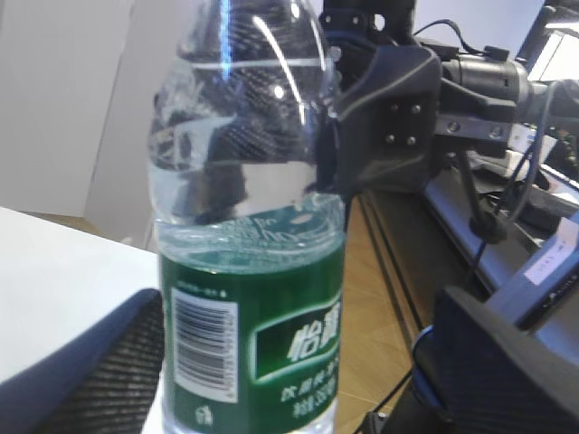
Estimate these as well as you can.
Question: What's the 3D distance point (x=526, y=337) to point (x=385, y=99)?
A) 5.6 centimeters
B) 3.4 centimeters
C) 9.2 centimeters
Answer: C) 9.2 centimeters

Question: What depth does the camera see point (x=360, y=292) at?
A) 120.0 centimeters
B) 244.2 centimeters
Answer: B) 244.2 centimeters

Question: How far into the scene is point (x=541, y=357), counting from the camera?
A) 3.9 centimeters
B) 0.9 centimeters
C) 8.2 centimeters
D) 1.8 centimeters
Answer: C) 8.2 centimeters

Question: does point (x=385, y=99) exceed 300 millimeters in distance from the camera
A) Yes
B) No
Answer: B) No

